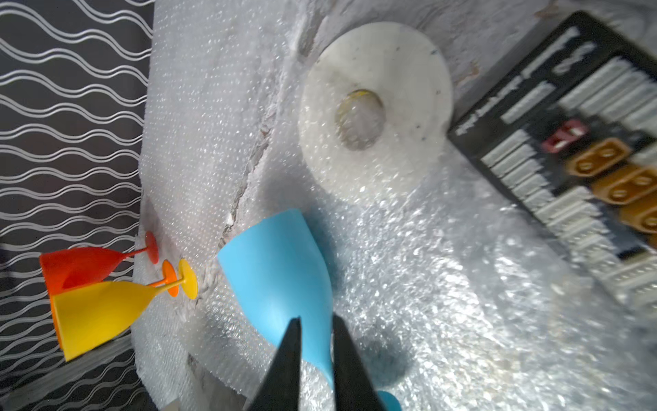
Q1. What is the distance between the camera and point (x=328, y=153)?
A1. ~20.4 centimetres.

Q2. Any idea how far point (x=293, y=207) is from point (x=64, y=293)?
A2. ~35.0 centimetres.

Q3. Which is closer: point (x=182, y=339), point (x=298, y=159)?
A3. Point (x=298, y=159).

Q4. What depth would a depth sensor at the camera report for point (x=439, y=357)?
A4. ~17.3 centimetres.

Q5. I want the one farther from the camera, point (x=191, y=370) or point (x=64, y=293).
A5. Point (x=191, y=370).

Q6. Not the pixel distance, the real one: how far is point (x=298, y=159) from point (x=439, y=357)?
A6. ~19.5 centimetres.

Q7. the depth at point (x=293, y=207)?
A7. ~24.4 centimetres.

